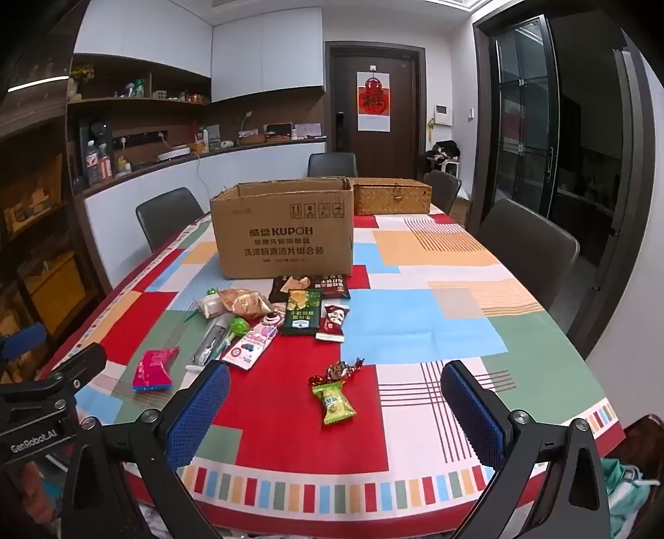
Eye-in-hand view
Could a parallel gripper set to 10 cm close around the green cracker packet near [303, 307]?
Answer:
yes
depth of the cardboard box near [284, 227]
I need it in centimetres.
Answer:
It's roughly 38.5 cm from the lens.
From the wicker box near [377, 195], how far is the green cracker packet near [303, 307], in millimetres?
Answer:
About 511 mm apart.
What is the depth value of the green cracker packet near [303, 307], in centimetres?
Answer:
34.3 cm.
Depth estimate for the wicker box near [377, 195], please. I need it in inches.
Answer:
28.4 in or so.
